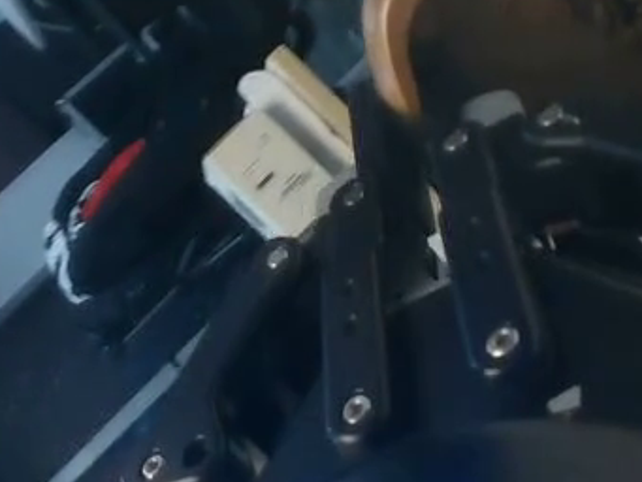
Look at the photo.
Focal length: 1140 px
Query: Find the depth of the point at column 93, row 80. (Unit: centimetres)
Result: 390.2
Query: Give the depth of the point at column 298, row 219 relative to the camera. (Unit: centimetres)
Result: 133.9
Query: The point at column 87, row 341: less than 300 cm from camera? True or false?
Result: false
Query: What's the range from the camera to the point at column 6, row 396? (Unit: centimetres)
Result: 434.7
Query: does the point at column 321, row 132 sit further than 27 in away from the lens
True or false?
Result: true
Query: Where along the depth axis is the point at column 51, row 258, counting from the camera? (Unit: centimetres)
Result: 260.4
